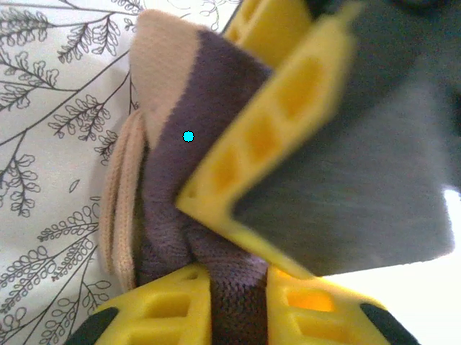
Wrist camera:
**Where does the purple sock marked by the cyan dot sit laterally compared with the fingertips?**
0.6 inches to the left

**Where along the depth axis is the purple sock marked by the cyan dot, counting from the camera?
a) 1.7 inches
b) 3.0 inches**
b)

